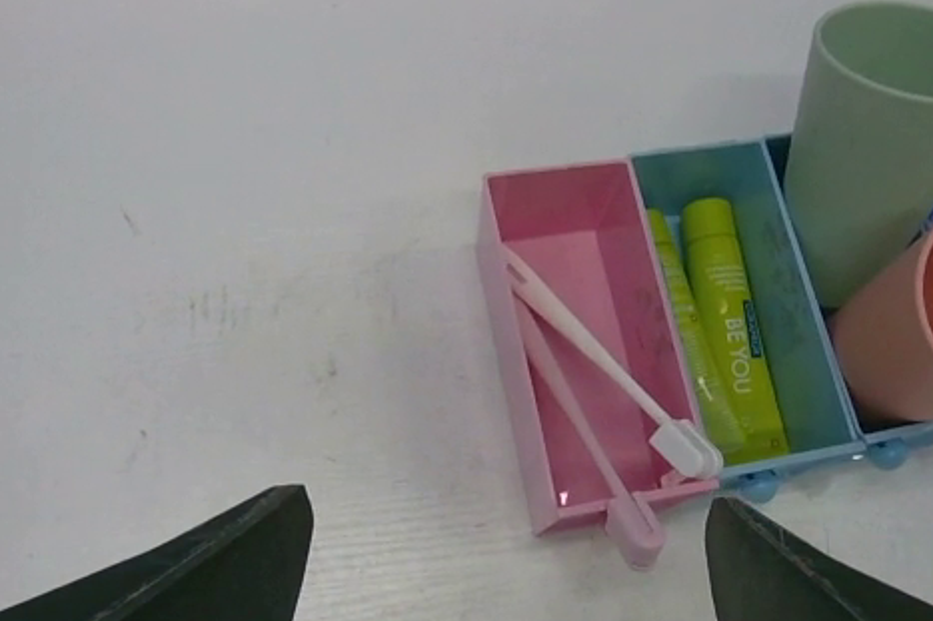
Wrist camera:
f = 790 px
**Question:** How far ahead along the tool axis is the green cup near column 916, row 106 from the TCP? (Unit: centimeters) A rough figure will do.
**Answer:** Still 21 cm.

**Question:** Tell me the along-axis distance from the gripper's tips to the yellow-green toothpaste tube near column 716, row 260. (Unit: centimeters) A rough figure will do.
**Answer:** About 25 cm.

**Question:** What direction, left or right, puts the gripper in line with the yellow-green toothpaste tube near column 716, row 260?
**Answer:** Right, I think.

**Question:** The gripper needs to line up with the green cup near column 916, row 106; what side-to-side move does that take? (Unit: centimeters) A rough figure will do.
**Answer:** Around 15 cm to the right.

